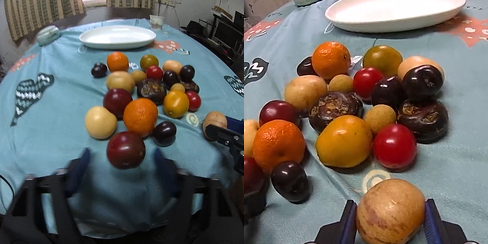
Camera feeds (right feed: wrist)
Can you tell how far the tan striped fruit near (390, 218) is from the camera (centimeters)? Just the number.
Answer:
10.0
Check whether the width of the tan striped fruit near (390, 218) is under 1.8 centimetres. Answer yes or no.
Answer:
No.
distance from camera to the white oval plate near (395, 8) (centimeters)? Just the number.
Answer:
37.6
